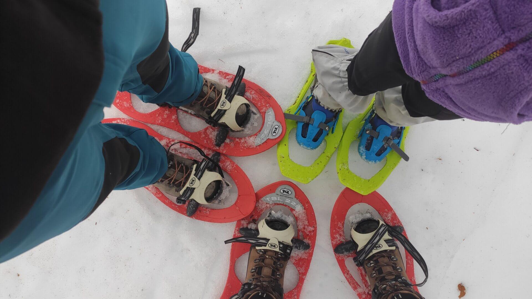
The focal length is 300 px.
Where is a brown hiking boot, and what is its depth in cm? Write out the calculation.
Location: (266, 259)
Opposite edges: (257, 298), (276, 219)
Apparent span = √((276 - 257)² + (298 - 219)²) = 81 px
Physical span ≈ 23.0 cm
Distance = focal length × physical span / apparent span = 300 × 23.0 / 81 = 85.2 cm
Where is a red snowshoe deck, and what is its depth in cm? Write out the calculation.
Location: (209, 132)
Opposite edges: (114, 103), (284, 126)
Apparent span = √((284 - 114)² + (126 - 103)²) = 172 px
Physical span ≈ 53.0 cm
Distance = focal length × physical span / apparent span = 300 × 53.0 / 172 = 92.4 cm
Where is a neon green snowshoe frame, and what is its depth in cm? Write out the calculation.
Location: (329, 139)
Opposite edges: (297, 180), (333, 40)
Apparent span = √((333 - 297)² + (180 - 40)²) = 145 px
Physical span ≈ 43.2 cm
Distance = focal length × physical span / apparent span = 300 × 43.2 / 145 = 89.4 cm
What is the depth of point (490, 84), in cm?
40.5
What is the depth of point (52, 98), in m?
0.32
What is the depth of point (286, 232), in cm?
84.7
